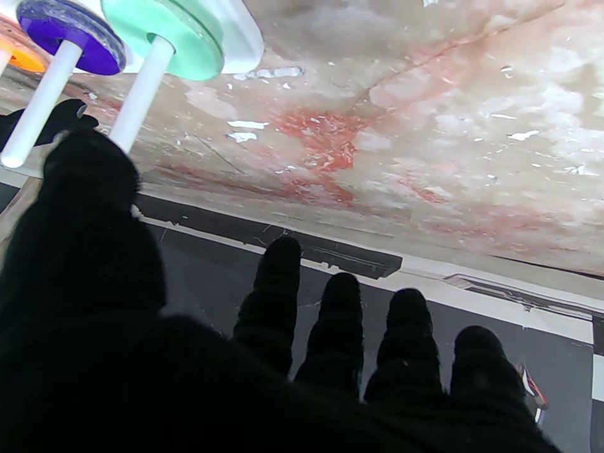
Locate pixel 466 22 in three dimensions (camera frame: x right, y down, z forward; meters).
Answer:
(0.064, -0.079, 0.131)

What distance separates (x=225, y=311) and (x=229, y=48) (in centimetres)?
52.1

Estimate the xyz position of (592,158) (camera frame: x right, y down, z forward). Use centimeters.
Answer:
(16.7, -3.9, 19.3)

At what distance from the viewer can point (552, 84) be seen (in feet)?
0.493

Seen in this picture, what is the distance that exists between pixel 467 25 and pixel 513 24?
0.016m

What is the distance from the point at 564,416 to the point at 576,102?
0.469 meters

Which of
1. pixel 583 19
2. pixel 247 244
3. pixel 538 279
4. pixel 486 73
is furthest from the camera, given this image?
pixel 247 244

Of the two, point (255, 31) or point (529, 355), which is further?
point (529, 355)

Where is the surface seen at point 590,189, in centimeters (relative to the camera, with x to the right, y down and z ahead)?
(19.2, -2.5, 22.4)

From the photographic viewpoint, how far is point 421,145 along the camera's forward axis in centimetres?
23.5

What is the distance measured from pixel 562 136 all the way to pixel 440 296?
39.2 centimetres

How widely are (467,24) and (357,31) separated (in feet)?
0.150

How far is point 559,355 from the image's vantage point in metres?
0.467

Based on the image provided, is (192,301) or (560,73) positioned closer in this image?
(560,73)

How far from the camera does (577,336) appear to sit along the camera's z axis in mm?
469

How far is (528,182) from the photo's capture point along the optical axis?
9.44 inches

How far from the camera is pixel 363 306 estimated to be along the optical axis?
0.568m

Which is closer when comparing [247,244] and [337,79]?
[337,79]

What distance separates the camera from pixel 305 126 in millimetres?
255

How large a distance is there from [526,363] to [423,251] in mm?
217

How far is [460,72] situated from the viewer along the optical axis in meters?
0.159

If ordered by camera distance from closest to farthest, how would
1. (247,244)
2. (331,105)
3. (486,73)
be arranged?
(486,73), (331,105), (247,244)

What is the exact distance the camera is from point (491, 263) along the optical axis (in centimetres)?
43.1
